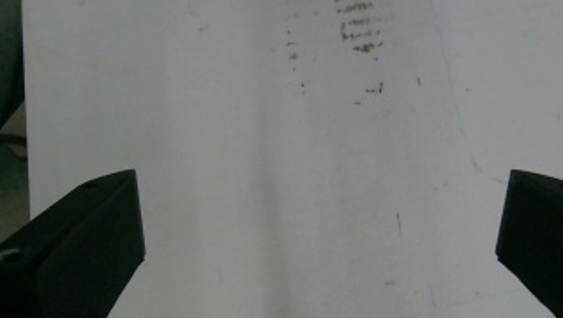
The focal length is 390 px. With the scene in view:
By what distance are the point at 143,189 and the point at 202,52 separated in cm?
10.4

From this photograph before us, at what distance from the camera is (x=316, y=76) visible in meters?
0.28

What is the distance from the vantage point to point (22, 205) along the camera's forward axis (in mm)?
365

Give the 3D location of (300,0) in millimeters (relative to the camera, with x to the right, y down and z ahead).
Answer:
(15, -118, 288)

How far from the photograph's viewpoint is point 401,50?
28.8 centimetres

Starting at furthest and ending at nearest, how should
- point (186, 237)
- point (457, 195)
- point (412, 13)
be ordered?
1. point (412, 13)
2. point (457, 195)
3. point (186, 237)

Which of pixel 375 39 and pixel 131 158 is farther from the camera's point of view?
pixel 375 39

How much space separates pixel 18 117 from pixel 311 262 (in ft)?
1.17

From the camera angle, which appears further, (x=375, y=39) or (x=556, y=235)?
(x=375, y=39)

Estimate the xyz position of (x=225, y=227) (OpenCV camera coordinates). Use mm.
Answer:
(-37, 44, 251)

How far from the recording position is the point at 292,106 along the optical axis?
10.67 inches

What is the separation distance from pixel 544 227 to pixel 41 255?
0.10m

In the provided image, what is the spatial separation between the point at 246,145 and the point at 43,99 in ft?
0.45

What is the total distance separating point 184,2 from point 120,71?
0.07m

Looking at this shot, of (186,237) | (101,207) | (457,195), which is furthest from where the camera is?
(457,195)

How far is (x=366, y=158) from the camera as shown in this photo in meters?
0.27

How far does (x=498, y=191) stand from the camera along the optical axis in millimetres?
274

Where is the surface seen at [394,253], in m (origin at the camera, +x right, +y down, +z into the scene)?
(0.076, 0.064, 0.258)

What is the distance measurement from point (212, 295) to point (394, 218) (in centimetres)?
13.1

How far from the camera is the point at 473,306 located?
25.6 cm

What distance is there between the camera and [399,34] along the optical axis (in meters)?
0.29

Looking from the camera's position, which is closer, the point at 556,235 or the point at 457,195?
the point at 556,235

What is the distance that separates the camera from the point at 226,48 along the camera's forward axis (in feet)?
0.90
